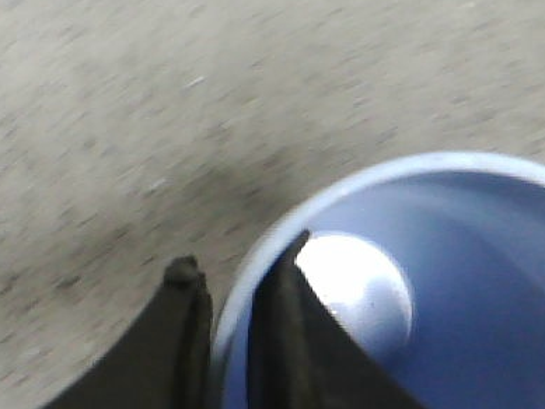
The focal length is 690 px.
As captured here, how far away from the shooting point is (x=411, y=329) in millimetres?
187

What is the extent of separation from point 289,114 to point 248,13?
1.77 inches

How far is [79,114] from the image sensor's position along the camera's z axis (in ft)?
0.833

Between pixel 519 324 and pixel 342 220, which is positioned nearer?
pixel 519 324

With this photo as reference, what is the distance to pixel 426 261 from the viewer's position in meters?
0.174

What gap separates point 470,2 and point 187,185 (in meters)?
0.142

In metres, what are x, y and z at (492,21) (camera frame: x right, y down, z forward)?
(0.091, -0.076, 0.287)

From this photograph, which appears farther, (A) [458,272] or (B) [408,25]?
(B) [408,25]

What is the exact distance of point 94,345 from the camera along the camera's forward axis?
0.240 meters

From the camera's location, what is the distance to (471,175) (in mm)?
119

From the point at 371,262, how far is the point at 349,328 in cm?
1.9

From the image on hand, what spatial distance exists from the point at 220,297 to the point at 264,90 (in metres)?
0.082

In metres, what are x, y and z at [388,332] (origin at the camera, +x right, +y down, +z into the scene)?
(0.031, 0.034, 0.190)

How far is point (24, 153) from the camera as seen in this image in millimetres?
248

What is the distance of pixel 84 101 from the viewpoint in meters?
0.255

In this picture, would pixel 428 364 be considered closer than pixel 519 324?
No

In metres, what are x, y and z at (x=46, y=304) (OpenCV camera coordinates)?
(-0.079, 0.035, 0.240)

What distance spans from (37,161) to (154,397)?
0.193m

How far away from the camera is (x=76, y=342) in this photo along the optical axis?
9.43 inches

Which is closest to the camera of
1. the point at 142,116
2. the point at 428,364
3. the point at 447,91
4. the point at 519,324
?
the point at 519,324

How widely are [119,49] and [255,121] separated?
60 mm

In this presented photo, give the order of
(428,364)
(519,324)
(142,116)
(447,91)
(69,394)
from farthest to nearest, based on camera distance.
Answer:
1. (447,91)
2. (142,116)
3. (428,364)
4. (519,324)
5. (69,394)

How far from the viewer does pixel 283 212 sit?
0.852ft
